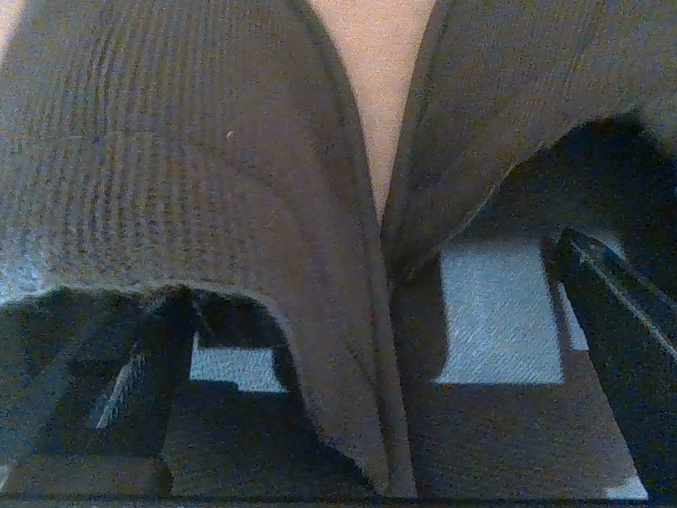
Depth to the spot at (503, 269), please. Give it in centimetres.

10.7cm

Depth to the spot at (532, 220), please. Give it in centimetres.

10.7cm

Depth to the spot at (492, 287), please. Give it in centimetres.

10.7cm

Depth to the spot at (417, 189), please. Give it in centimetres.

12.0cm

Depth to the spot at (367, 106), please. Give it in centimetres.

14.6cm

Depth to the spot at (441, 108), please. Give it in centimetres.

13.6cm

